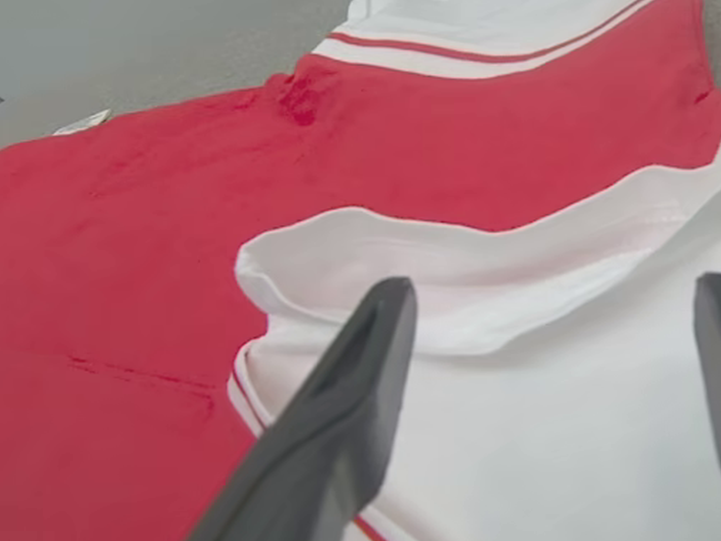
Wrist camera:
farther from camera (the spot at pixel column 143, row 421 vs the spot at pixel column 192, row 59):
the spot at pixel column 192, row 59
